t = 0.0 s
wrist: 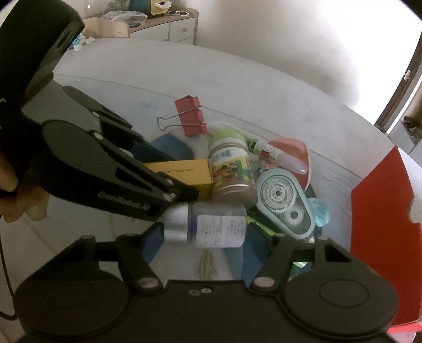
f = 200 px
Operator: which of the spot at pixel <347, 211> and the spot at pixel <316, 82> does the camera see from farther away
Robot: The spot at pixel <316, 82>.
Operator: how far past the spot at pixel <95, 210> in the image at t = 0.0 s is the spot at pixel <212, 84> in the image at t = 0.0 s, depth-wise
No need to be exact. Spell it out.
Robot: Seventeen centimetres.
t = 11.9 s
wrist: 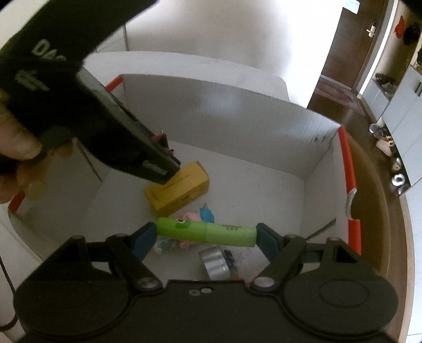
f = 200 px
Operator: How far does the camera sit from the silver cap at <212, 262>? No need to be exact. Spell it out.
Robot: Sixteen centimetres.
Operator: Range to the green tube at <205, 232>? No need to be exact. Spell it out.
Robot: Thirteen centimetres.
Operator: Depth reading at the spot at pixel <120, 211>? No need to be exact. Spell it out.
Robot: Twenty-two centimetres.
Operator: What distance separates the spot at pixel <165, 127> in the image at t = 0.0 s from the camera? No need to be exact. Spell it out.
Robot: Twenty-seven centimetres.
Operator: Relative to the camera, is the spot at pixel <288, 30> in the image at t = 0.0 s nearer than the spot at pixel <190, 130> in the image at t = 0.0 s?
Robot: No.
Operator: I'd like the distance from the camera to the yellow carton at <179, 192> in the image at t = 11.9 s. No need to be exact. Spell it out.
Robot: Twenty centimetres.
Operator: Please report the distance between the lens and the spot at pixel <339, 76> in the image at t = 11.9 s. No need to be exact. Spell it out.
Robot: One hundred ninety-six centimetres.
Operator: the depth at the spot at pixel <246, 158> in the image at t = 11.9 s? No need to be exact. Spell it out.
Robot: Twenty-seven centimetres.
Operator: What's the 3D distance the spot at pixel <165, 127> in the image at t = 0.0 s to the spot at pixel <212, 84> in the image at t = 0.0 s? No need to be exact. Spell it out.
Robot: Sixteen centimetres.
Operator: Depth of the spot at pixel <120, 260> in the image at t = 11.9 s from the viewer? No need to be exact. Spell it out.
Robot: Seven centimetres.
